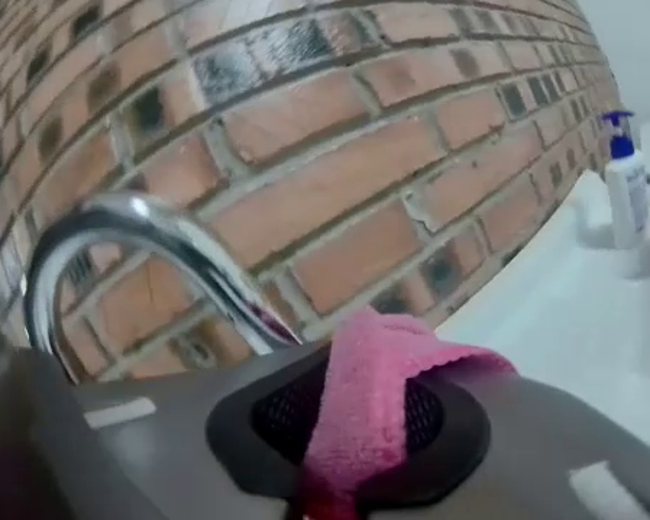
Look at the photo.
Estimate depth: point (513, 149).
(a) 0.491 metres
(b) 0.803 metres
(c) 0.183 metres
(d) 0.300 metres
c
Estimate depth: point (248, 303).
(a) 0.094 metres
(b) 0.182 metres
a
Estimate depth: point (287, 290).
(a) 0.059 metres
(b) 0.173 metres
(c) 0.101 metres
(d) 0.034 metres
b
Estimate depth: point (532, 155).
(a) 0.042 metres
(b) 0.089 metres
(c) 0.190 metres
c
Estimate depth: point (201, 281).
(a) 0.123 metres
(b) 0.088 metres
b
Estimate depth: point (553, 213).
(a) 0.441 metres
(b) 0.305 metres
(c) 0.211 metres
c
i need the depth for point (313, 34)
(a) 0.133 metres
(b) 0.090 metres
a
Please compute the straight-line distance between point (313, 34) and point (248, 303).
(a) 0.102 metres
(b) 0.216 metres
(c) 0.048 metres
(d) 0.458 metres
b
